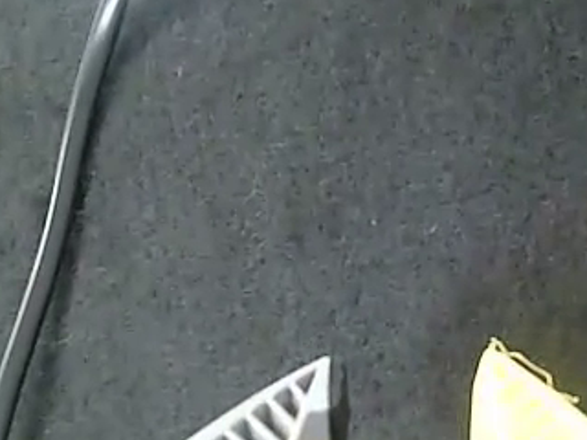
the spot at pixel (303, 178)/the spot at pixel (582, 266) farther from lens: spot at pixel (303, 178)
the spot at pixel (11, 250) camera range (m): 0.194
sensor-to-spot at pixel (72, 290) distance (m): 0.185
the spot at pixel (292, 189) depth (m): 0.167
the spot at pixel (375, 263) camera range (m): 0.157
